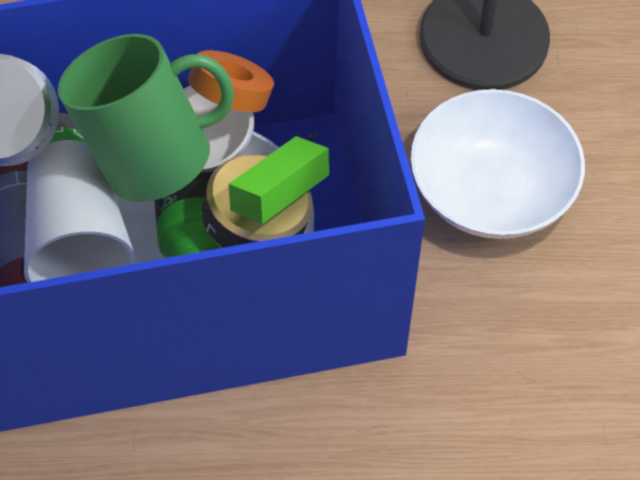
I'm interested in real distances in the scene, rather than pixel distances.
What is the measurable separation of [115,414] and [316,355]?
17.3 cm

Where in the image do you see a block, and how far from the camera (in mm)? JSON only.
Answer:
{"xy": [278, 179], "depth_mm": 1218}

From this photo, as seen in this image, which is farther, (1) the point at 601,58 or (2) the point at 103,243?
(1) the point at 601,58

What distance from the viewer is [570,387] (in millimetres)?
1330

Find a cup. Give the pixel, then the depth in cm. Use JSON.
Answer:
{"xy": [69, 210], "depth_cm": 119.8}

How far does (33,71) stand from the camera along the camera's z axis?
1223 millimetres

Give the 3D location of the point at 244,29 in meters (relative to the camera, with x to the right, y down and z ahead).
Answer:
(-0.063, -0.176, 1.332)

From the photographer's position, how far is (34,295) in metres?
1.127

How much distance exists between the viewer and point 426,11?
1.516 metres

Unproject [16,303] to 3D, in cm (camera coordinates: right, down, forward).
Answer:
(-21.6, 4.5, 113.1)

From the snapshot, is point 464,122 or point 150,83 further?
point 464,122

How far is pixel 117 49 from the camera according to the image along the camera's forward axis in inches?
48.21

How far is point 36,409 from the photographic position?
1.281m

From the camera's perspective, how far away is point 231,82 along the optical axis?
1.214 metres

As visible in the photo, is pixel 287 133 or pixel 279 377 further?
pixel 287 133

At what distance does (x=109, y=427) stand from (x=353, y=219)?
28.5cm

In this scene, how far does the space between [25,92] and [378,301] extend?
1.041 feet

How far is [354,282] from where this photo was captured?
3.979 ft

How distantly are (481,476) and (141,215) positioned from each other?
373 mm
